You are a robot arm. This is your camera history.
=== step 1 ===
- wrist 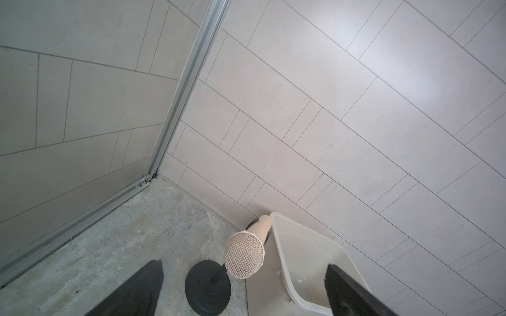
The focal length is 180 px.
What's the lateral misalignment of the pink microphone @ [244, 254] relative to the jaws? left by 0.002 m
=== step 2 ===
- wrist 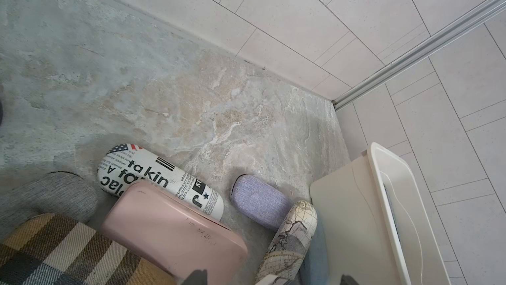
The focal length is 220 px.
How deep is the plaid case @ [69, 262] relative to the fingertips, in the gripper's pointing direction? 0.059 m
